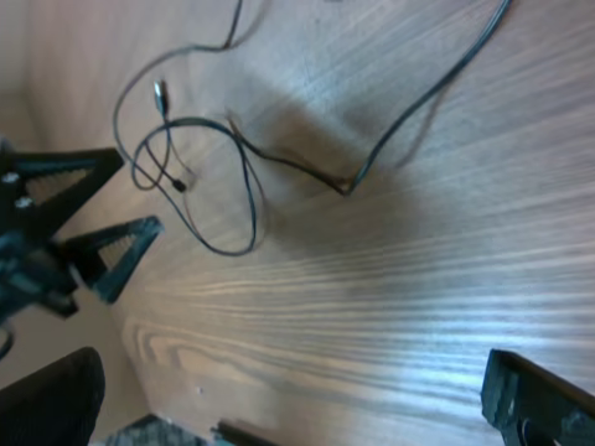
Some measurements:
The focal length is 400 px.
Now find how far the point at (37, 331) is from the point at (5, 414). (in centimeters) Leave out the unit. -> 91.9
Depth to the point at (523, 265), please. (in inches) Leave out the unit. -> 8.4
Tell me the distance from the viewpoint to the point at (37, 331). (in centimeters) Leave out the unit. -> 82.0
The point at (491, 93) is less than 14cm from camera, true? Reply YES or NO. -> NO
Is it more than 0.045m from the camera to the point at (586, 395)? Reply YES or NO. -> YES
